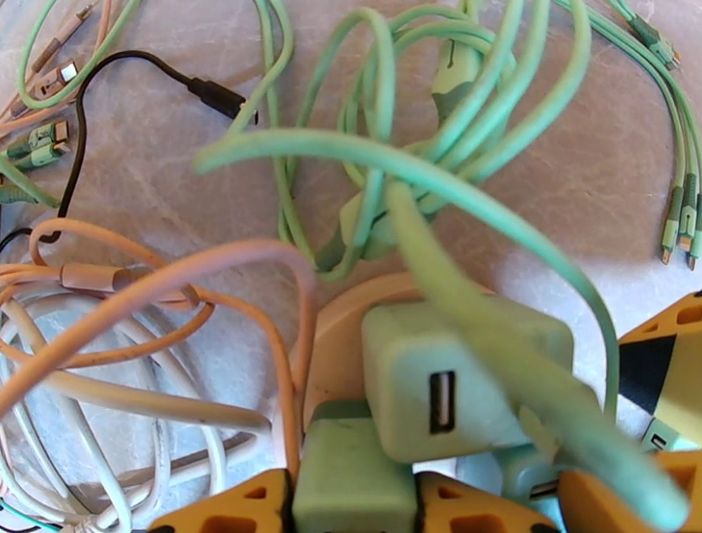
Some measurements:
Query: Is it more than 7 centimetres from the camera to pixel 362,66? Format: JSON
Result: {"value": true}
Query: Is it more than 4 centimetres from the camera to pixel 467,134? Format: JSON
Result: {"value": true}
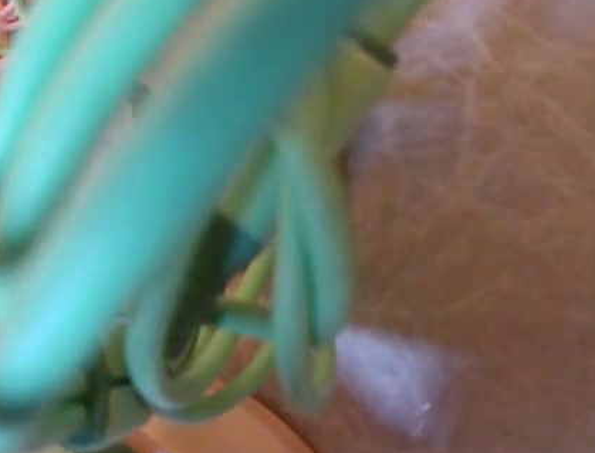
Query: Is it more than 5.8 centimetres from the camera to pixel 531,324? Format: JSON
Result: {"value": true}
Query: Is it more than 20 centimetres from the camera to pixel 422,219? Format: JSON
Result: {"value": false}
